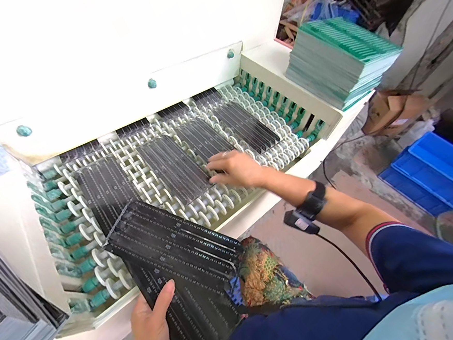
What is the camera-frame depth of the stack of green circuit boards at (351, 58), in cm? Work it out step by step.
Opposite edges: (296, 33), (380, 83)
Actual size across the line of sight: about 27.1 cm
Size in the image = sqrt((380 - 296)^2 + (83 - 33)^2) = 98 px
Focal length: about 200 px
Distance = focal length * actual size / size in the image = 200 * 27.1 / 98 = 55.3 cm
